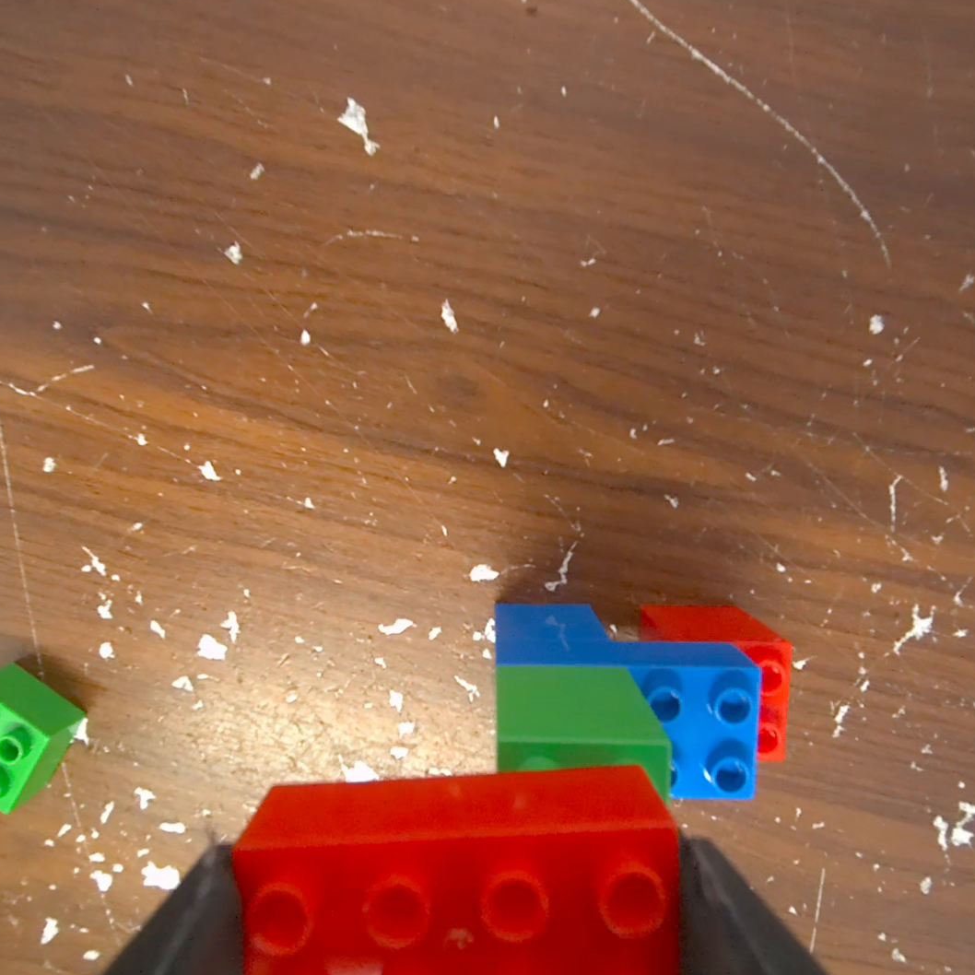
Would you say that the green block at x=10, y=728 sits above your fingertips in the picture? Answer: yes
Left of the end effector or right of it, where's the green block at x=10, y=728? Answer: left
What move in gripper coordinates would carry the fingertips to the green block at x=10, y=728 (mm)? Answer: 144 millimetres to the left / 58 millimetres down / 92 millimetres forward
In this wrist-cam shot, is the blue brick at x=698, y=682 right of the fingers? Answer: yes
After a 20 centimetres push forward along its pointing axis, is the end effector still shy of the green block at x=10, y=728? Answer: no
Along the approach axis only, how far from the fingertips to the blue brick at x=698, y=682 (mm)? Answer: 54 millimetres
